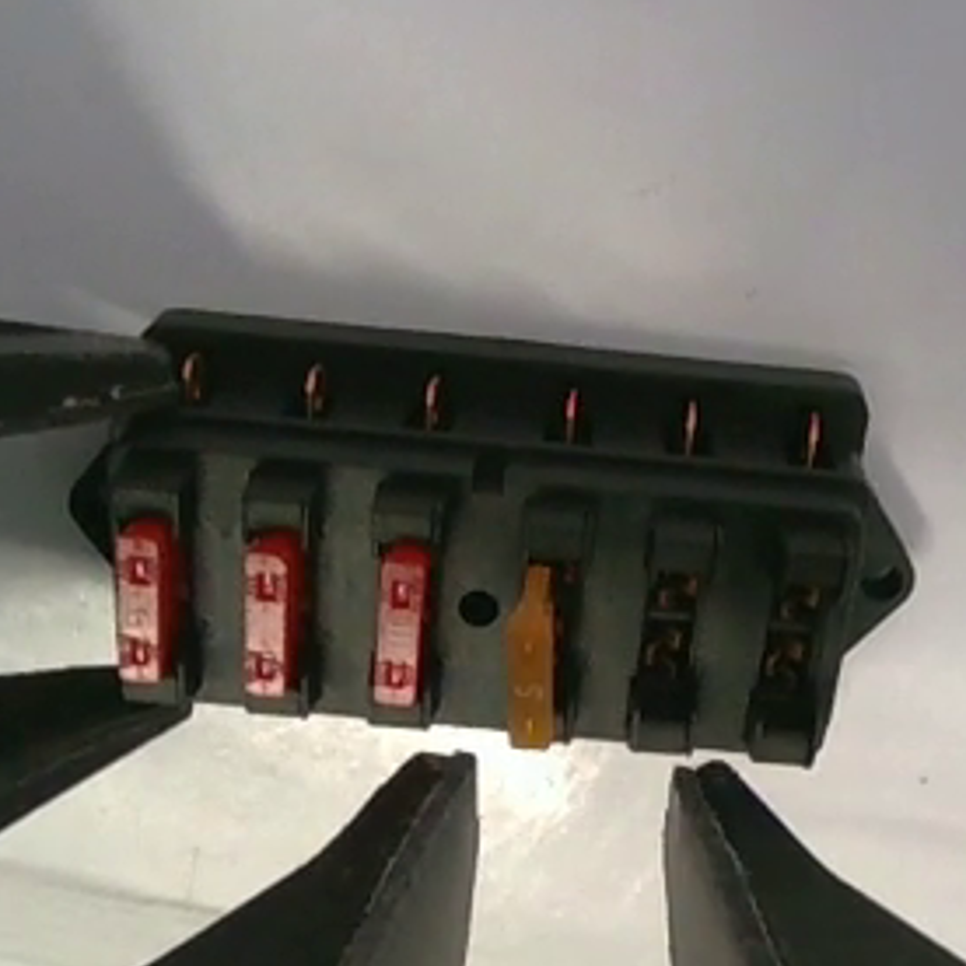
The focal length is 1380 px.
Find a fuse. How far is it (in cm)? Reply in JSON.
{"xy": [278, 593], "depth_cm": 16.2}
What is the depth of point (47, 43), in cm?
16.6
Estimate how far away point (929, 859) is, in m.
0.216
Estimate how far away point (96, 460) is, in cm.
18.6
